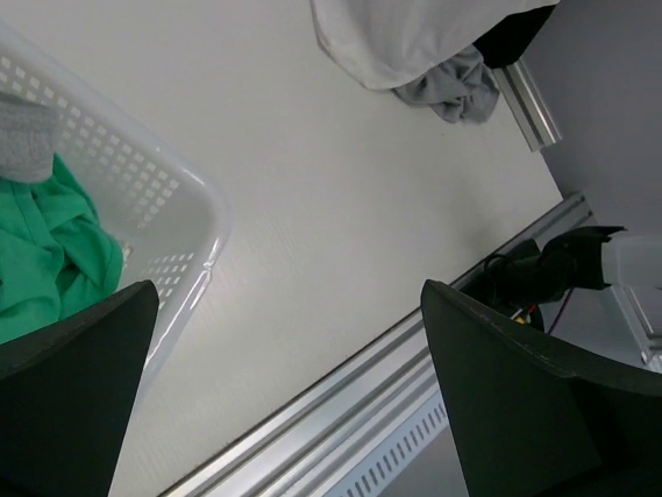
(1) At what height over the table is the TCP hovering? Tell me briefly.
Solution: The fingertips are 27.8cm off the table.
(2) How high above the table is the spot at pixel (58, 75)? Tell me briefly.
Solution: The spot at pixel (58, 75) is 10.5cm above the table.
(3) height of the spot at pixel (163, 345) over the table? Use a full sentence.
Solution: Relative to the table, the height of the spot at pixel (163, 345) is 10.4cm.
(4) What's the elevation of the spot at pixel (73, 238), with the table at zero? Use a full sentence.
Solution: Relative to the table, the height of the spot at pixel (73, 238) is 5.5cm.
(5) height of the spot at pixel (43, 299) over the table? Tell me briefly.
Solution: The spot at pixel (43, 299) is 7.4cm above the table.
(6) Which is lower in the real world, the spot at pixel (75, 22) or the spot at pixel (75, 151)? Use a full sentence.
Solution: Of the spot at pixel (75, 22) and the spot at pixel (75, 151), the spot at pixel (75, 22) is lower.
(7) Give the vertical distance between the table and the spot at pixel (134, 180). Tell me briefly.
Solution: The spot at pixel (134, 180) is 6.9cm above the table.
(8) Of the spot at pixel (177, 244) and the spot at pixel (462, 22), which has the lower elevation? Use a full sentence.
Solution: Of the spot at pixel (177, 244) and the spot at pixel (462, 22), the spot at pixel (177, 244) is lower.
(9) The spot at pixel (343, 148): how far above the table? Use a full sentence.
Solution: Measured up from the table, the spot at pixel (343, 148) is at 0.0cm.
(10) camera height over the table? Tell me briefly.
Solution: The lens's height over the table is 40.9cm.
